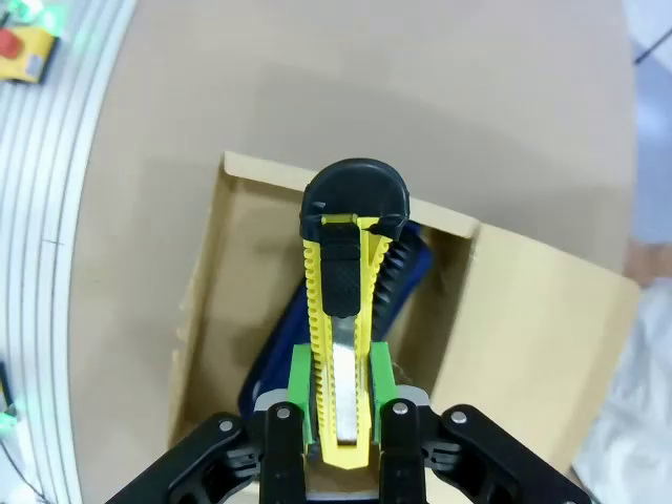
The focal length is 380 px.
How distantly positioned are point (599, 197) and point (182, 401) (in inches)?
18.60

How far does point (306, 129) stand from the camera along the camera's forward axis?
0.315 metres

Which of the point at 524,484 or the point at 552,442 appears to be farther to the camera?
the point at 552,442

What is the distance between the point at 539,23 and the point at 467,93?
0.155 metres

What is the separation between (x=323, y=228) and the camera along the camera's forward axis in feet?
0.393

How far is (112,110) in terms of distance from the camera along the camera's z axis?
288mm

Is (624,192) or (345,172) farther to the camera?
(624,192)

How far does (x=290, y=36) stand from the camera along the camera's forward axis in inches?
12.01

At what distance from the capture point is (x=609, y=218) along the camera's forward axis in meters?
0.367

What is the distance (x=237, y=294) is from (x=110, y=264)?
0.123 meters

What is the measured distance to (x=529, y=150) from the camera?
34.5 centimetres

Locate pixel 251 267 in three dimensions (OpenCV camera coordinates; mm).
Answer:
(-73, 6, 321)

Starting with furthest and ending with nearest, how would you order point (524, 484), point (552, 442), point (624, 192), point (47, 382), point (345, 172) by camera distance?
point (47, 382)
point (624, 192)
point (552, 442)
point (345, 172)
point (524, 484)

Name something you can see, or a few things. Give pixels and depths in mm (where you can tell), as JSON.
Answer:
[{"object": "pouch", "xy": [275, 352]}, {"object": "box", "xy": [203, 282]}, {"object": "knife", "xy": [342, 305], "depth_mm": 122}]

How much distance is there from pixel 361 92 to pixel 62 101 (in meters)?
0.406

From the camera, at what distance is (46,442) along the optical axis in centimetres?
42.2

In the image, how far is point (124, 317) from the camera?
0.307m

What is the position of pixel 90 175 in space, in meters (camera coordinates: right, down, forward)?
(-0.225, -0.077, 0.291)
